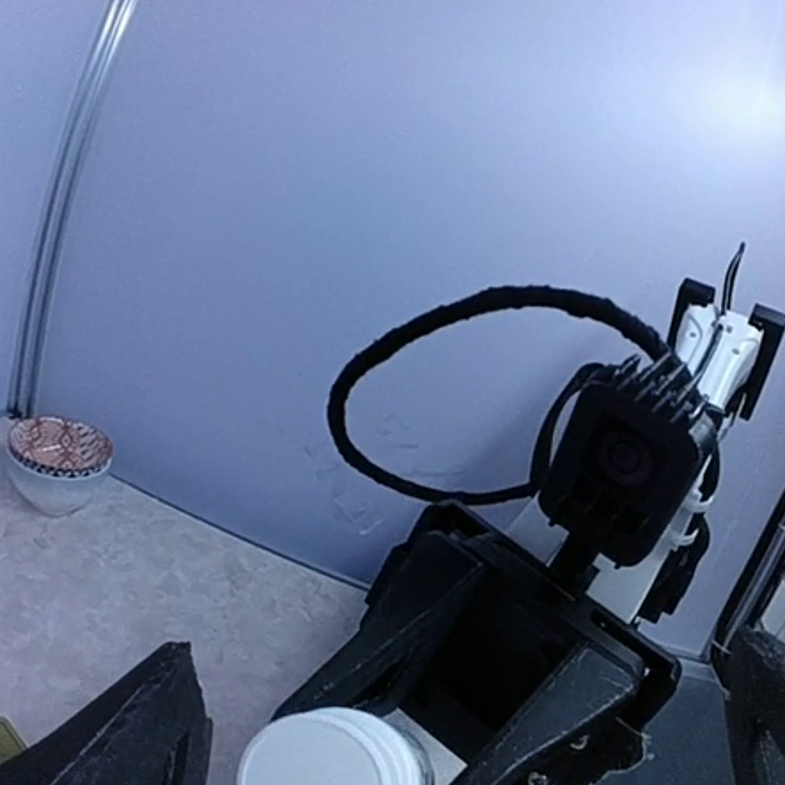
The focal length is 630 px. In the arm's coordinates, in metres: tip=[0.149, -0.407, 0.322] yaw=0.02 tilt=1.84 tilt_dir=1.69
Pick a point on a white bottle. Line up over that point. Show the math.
White bottle: pixel (326, 750)
Going straight down, the gripper lands at: (424, 769)
Error right in the picture ≈ -0.018 m
Error up in the picture ≈ -0.004 m
Picture right, in the arm's axes = (cos(yaw), sin(yaw)) = (cos(0.02), sin(0.02)) = (1.000, 0.020)
Picture up, in the arm's axes = (-sin(yaw), cos(yaw)) = (-0.020, 1.000)
Move = error right × picture right + error up × picture up = -0.018 × (1.000, 0.020) + (-0.004) × (-0.020, 1.000) = (-0.018, -0.004) m
Target = tip + move = (0.149, -0.407) + (-0.018, -0.004) = (0.131, -0.411) m
Distance to move = √((-0.018)² + (-0.004)²) = 0.018 m
Lined up to begin with (within 0.02 m)? 0.018 < 0.02, so yes
